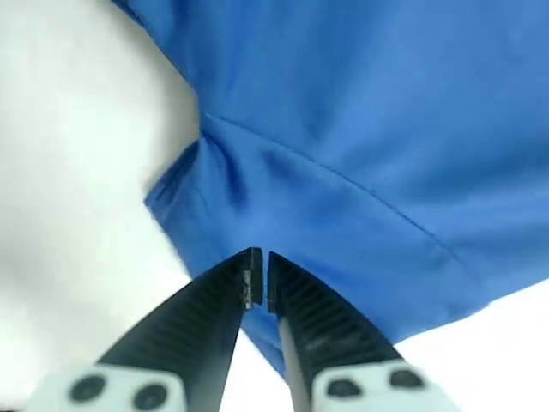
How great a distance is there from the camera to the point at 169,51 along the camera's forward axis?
130 mm

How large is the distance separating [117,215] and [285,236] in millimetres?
66

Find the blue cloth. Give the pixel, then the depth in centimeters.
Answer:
(360,129), 14.5 centimeters

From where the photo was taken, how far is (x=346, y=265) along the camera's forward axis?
0.162 meters

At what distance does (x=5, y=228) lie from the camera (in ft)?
0.500

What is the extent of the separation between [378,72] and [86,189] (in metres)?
0.117

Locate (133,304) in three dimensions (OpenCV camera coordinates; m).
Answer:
(-0.064, 0.042, 0.166)

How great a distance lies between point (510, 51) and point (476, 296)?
100mm

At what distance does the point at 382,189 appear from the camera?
154 mm

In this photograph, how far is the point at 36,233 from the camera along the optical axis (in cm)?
15.4

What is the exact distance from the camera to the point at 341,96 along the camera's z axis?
140 millimetres

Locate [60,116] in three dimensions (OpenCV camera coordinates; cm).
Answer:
(-8.0, -3.2, 13.9)

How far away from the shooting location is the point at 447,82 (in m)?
0.142

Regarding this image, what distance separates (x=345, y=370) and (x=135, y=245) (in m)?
0.108

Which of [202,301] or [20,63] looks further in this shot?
[20,63]

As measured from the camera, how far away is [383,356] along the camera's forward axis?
8.5 centimetres
